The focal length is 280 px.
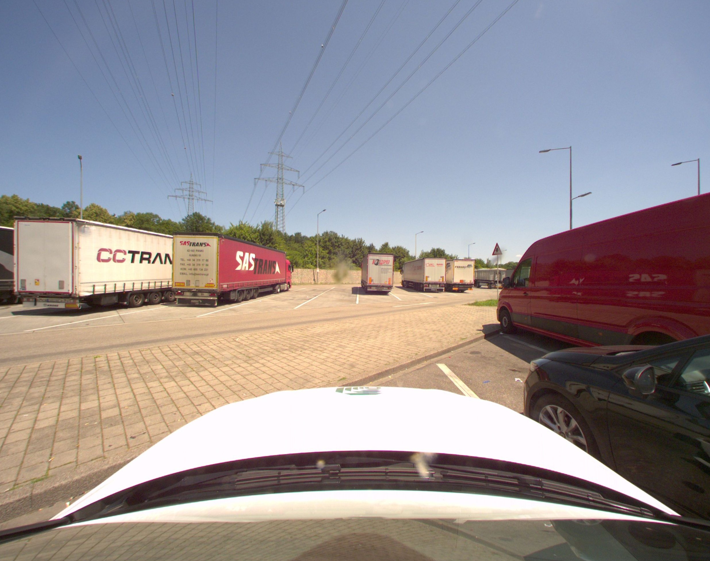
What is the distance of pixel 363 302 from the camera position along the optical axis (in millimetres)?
19716

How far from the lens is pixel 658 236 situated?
148 inches

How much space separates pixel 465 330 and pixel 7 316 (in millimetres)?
17805

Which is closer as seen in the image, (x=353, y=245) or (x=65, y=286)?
(x=65, y=286)

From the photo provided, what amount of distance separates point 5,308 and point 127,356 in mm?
15219

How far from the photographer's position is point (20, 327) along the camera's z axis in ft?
31.1

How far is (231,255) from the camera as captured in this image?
54.3ft

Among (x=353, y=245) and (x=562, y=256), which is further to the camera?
(x=353, y=245)

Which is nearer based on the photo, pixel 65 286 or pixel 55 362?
pixel 55 362

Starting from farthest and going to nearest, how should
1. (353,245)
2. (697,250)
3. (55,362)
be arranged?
(353,245)
(55,362)
(697,250)

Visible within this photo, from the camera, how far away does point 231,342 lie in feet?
20.7

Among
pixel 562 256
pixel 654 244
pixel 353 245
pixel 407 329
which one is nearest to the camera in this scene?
pixel 654 244

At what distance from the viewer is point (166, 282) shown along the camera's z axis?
1675 centimetres

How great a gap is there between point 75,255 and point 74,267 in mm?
504

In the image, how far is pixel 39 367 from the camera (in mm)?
4472

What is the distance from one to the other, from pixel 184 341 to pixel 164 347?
1214 millimetres

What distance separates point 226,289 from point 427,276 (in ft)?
73.5

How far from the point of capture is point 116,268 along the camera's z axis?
13243 mm

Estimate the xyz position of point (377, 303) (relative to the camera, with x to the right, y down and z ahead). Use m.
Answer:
(1.49, 1.55, 18.77)

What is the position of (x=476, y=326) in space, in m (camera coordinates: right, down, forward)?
(3.78, 1.40, 8.67)

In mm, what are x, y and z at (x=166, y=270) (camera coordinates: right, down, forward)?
(-11312, -581, 16713)

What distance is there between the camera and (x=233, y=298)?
16.9 m

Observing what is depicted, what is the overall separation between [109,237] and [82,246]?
140 cm
